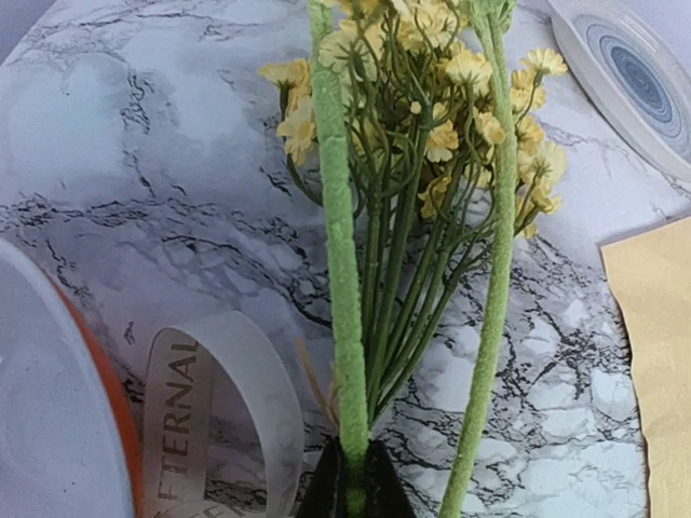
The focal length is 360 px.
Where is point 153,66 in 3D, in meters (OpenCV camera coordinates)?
(-0.097, -0.097, 0.141)

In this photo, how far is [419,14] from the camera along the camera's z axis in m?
0.113

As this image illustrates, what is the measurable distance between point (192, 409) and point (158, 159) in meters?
0.098

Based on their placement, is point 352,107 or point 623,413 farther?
point 623,413

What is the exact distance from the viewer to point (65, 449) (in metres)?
0.089

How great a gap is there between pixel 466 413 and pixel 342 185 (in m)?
0.081

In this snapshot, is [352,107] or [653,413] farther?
[653,413]

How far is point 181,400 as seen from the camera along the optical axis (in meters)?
0.110

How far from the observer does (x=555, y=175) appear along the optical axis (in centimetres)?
13.3

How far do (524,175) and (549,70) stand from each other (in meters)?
0.058

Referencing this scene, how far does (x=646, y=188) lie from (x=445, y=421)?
0.195 m

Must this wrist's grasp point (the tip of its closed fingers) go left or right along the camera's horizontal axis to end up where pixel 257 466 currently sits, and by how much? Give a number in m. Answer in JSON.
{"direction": "left", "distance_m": 0.033}

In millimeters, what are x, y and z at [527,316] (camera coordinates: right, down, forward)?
(73, 21, 139)

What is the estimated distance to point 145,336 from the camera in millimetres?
114

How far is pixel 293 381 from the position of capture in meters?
0.119

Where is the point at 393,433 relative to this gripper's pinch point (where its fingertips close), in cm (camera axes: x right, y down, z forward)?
(1.4, 0.6, 2.6)

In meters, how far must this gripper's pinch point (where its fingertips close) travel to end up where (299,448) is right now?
0.024

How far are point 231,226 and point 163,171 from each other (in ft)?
0.128

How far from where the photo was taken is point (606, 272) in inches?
5.99

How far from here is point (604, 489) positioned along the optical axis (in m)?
0.125

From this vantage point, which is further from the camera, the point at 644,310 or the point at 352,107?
the point at 644,310

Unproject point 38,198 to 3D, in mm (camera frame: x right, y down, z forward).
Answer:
(-138, -30, 117)

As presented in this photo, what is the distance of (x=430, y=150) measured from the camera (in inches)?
4.80

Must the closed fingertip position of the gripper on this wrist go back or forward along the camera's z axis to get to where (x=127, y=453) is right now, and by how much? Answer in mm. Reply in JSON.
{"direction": "back", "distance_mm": 31}

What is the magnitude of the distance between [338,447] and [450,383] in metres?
0.057
